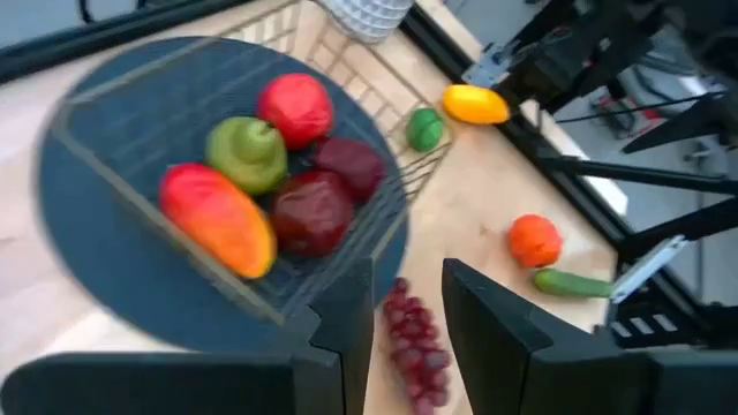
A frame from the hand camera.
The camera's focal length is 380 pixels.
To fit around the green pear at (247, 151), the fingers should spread 7.8 cm.
